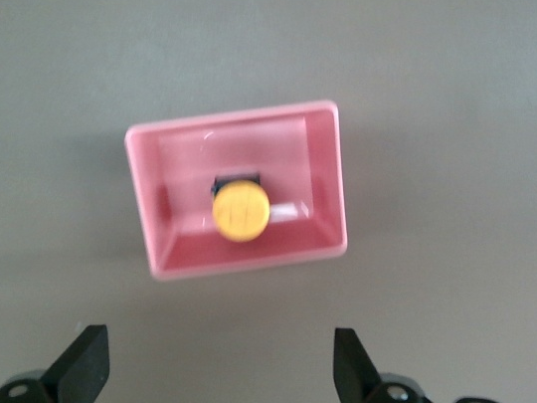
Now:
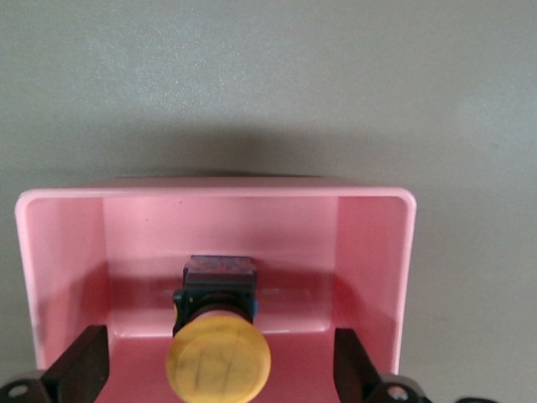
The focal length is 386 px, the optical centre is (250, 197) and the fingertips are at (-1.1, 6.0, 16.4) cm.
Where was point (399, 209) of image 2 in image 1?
[330, 116]
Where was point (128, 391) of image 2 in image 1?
[191, 254]
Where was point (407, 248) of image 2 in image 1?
[337, 140]
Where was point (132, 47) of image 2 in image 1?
[165, 47]
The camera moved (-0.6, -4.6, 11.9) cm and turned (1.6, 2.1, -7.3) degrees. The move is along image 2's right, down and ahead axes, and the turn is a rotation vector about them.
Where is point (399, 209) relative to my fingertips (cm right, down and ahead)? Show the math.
Same point in image 1: (330, 116)
Lens distortion: small
Without the rotation = (330, 116) rotated by (-1.6, -2.1, 7.3) degrees = (324, 137)
Shift in x = 324 - 399 = -75 px
Pixels from centre = 324 - 250 = 74 px
Depth = (focal length * move right - pixels from centre * move ahead) / shift = (386 * (-0.6) - 74 * 11.9) / (-75) = (-231.6 - 880.6) / (-75) = -1112.2 / (-75) = 14.8 cm
Right of the camera = (x - centre x) * depth / focal length = (399 - 250) * 14.8 / 386 = 5.7 cm
Down from the camera = (y - centre y) * depth / focal length = (209 - 197) * 14.8 / 386 = 0.5 cm
From the fingertips = (right, down, depth) - fingertips = (5.7, 0.5, 14.8) - (-1.1, 6.0, 16.4) = (6.8, -5.5, -1.6) cm
Between the fingers? no
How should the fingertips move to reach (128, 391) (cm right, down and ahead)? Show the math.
Same point in image 1: (191, 254)
Lens distortion: small
Without the rotation = (191, 254) rotated by (-1.6, -2.1, 7.3) degrees = (169, 256)
Shift in y = 256 - 391 = -135 px
Pixels from centre = 256 - 197 = 59 px
Depth = (focal length * move down - pixels from centre * move ahead) / shift = (386 * (-4.6) - 59 * 11.9) / (-135) = (-1775.6 - 702.1) / (-135) = -2477.7 / (-135) = 18.4 cm
Right of the camera = (x - centre x) * depth / focal length = (128 - 250) * 18.4 / 386 = -5.8 cm
Down from the camera = (y - centre y) * depth / focal length = (391 - 197) * 18.4 / 386 = 9.2 cm
From the fingertips = (right, down, depth) - fingertips = (-5.8, 9.2, 18.4) - (-1.1, 6.0, 16.4) = (-4.7, 3.2, 2.0) cm
Between the fingers? no
